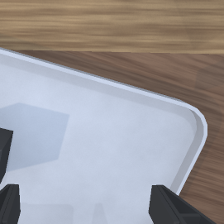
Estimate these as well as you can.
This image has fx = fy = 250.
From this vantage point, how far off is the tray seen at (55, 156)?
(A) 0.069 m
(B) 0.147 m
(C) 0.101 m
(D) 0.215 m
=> (D)
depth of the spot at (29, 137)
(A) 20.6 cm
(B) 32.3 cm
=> (A)
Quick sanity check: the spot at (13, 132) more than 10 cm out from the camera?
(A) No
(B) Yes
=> (B)
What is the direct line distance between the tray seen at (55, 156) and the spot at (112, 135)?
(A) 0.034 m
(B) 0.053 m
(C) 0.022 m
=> (B)
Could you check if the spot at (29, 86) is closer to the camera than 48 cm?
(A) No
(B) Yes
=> (B)
